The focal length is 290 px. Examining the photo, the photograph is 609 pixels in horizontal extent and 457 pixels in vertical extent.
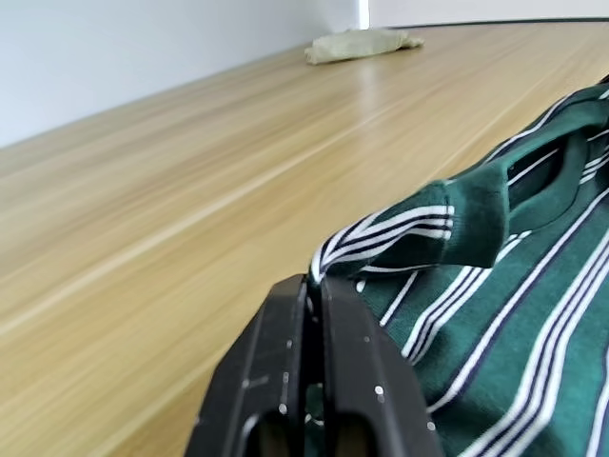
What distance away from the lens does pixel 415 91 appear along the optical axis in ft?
1.24

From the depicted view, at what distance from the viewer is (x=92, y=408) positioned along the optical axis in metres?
0.14

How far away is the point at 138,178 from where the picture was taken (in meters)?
0.31

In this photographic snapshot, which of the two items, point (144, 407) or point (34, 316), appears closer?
point (144, 407)

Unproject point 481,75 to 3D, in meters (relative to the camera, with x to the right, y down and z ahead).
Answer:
(0.230, -0.231, 0.385)

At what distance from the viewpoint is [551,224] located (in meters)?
0.16

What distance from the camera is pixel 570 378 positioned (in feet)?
0.35

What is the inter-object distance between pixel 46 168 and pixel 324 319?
48.2 cm

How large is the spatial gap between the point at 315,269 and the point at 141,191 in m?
0.27

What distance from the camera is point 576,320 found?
122mm

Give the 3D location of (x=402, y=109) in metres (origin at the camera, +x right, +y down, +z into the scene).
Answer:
(0.112, -0.165, 0.343)

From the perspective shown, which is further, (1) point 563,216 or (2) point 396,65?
(2) point 396,65

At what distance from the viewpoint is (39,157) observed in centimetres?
41.5

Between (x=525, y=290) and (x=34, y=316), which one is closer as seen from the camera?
(x=525, y=290)

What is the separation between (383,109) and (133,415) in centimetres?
37.5

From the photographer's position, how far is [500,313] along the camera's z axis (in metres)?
0.12

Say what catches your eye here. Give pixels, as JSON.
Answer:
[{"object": "pale crumpled cloth", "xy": [363, 43]}]

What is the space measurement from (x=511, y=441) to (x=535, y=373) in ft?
0.09
